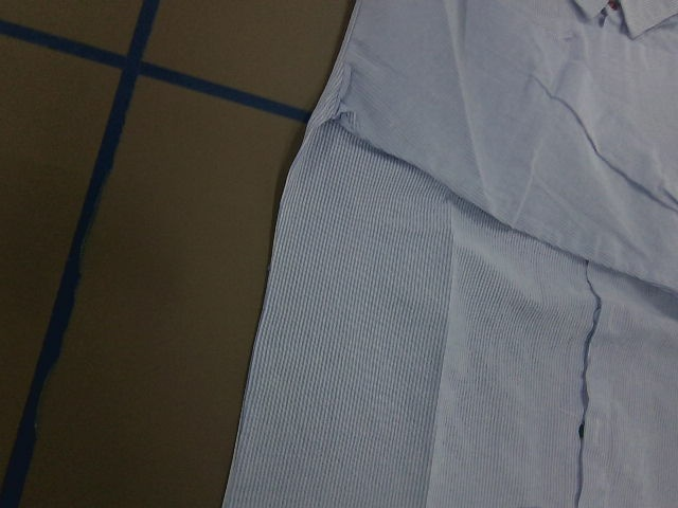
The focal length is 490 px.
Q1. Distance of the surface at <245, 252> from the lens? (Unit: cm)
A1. Along the camera's viewing axis, the surface at <245, 252> is 32.1 cm out.

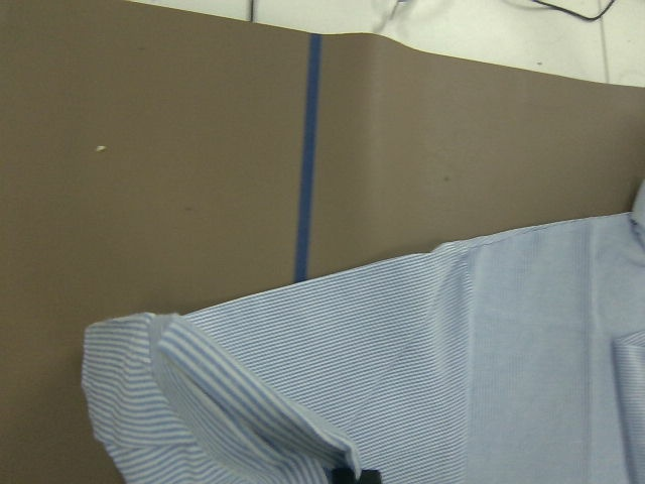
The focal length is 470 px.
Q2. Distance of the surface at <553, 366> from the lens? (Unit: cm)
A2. Along the camera's viewing axis, the surface at <553, 366> is 37.9 cm out.

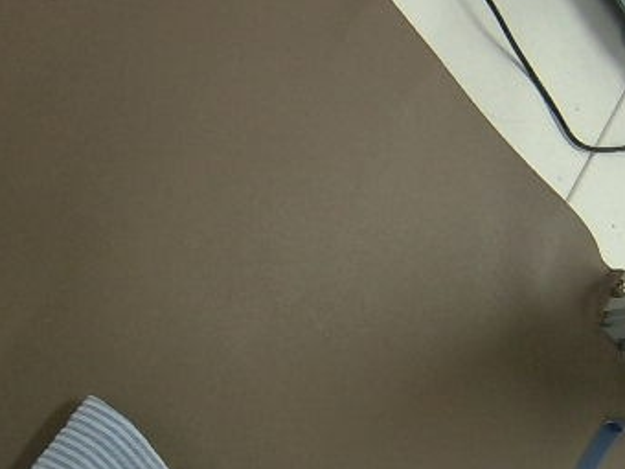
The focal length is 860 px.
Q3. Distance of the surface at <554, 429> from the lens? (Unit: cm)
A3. Along the camera's viewing axis, the surface at <554, 429> is 35.9 cm out.

